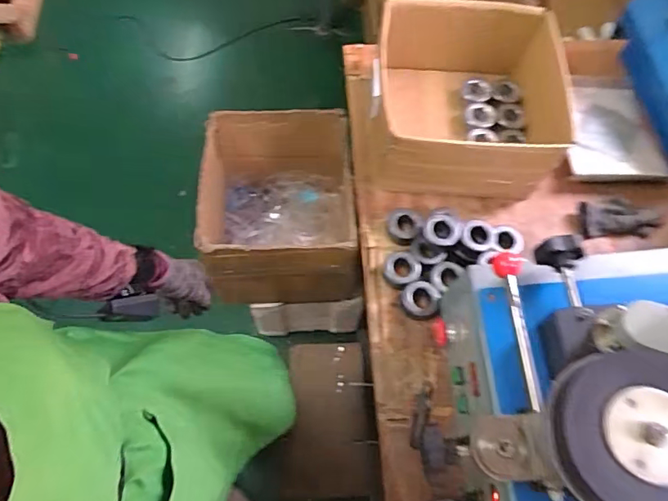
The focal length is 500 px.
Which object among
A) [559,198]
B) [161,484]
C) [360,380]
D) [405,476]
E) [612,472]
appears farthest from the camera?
[360,380]

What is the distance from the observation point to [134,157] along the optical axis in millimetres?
1852

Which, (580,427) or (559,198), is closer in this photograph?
(580,427)

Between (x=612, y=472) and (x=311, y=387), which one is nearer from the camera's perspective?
(x=612, y=472)

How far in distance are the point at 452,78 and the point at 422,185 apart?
0.30m

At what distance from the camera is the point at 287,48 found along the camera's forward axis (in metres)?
1.85

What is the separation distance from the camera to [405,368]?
2.724 feet

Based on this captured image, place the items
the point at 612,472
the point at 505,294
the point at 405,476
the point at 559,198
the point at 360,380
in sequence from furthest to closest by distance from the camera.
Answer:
the point at 360,380
the point at 559,198
the point at 405,476
the point at 505,294
the point at 612,472

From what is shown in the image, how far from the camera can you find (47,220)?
0.46m

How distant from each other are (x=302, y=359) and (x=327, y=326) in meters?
0.12

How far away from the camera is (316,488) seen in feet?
4.26

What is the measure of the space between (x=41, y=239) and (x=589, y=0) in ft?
5.01

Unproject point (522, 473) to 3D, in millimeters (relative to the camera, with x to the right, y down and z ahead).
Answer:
(186, 220, 501)

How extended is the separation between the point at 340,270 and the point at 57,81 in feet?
4.78

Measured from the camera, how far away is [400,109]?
1.01m

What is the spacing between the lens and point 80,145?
1.84 m

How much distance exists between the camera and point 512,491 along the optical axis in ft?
1.99

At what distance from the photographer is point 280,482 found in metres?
1.32

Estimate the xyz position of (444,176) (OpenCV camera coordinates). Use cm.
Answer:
(19.8, -13.2, 88.7)

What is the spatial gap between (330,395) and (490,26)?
39.04 inches

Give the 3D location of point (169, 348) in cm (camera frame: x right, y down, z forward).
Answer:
(-19.9, 11.9, 60.7)

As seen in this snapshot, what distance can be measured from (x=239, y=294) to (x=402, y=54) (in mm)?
639

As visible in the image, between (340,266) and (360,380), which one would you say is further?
(360,380)
